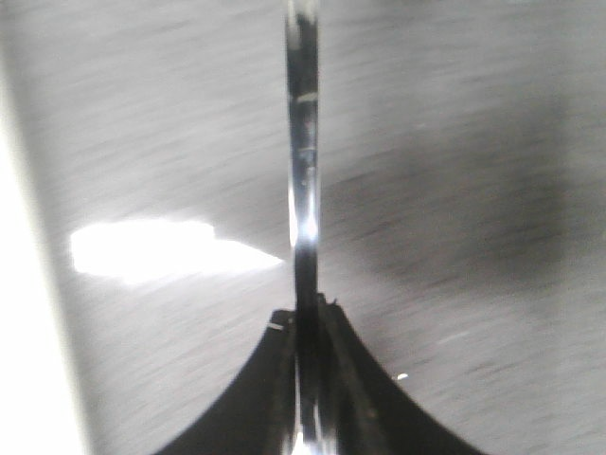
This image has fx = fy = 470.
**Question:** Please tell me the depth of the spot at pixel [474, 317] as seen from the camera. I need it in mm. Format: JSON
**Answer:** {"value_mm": 174}

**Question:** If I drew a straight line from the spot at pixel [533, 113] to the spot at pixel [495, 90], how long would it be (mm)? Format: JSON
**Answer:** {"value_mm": 15}

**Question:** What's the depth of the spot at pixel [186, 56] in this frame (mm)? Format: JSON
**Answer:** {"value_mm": 161}

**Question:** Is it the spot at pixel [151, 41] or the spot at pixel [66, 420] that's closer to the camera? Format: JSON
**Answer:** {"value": "spot at pixel [151, 41]"}

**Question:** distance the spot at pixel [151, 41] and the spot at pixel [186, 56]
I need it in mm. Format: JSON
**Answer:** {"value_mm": 13}

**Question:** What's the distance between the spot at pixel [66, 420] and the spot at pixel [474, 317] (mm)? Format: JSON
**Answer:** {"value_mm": 168}

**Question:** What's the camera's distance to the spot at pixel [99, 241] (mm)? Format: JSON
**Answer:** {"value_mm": 177}

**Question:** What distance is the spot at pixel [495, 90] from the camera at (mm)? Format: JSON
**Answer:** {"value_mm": 157}

